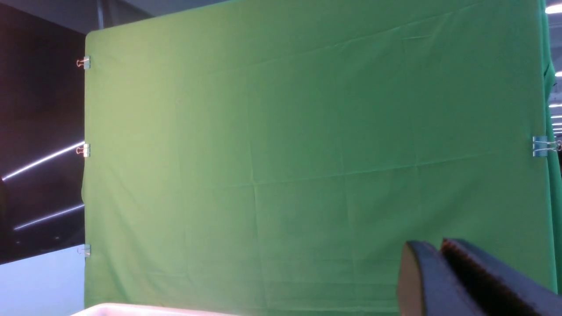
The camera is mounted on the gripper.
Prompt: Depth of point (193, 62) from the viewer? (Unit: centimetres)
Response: ~92.9 cm

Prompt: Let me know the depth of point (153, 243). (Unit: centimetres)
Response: ~99.0 cm

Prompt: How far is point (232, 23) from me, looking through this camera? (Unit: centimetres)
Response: ~88.1 cm

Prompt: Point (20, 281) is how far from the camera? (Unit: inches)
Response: ~43.9 in

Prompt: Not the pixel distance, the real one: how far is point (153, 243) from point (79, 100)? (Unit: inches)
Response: ~18.3 in

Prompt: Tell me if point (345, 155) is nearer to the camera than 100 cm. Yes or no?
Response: yes

